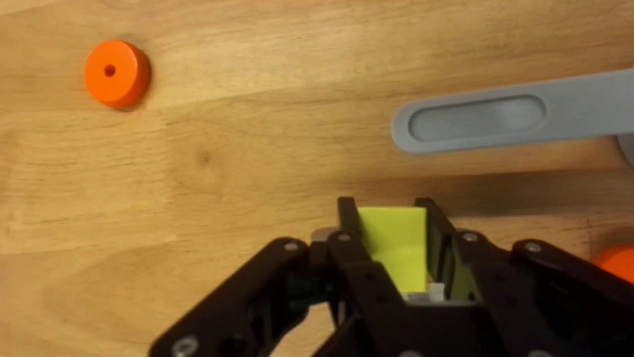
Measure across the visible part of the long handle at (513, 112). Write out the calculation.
True size: about 1.8 cm
Endpoints: (510, 85), (517, 143)
Size in pixels = sqrt((517 - 510)^2 + (143 - 85)^2) = 58 px
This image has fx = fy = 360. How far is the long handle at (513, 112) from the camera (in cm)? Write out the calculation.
Depth = focal length * true size / size in pixels = 360 * 1.8 / 58 = 11.2 cm
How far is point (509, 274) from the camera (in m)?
0.098
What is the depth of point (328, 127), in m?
0.186
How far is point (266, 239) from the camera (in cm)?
19.1
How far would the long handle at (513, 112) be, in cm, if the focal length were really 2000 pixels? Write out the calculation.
Depth = focal length * true size / size in pixels = 2000 * 1.8 / 58 = 62.1 cm
